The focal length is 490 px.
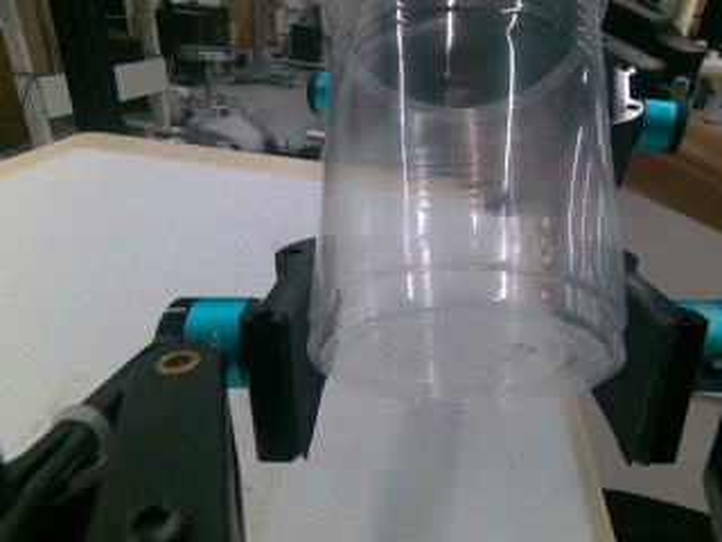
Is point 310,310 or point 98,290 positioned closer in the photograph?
point 310,310

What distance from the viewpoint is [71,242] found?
399 millimetres

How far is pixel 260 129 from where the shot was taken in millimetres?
2070

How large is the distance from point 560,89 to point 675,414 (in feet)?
0.196

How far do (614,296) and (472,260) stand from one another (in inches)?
1.02

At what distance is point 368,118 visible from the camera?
0.292 ft

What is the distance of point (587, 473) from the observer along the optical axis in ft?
0.775

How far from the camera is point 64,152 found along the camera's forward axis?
58.1 centimetres

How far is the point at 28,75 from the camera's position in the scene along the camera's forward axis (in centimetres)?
191.5

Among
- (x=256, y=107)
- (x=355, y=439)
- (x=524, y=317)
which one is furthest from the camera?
(x=256, y=107)

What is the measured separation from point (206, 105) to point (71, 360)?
2.867 m

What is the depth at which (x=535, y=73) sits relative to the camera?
0.084 meters

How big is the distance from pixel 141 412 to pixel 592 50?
95mm

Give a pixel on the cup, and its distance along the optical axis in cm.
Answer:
(470,226), 7.9 cm

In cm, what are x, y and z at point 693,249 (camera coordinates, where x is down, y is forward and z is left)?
(-8.9, 188.5, -136.9)

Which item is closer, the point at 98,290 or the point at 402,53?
the point at 402,53

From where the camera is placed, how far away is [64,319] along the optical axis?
1.041 ft

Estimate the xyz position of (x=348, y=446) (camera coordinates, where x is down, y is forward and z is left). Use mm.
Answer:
(87, 244, 6)
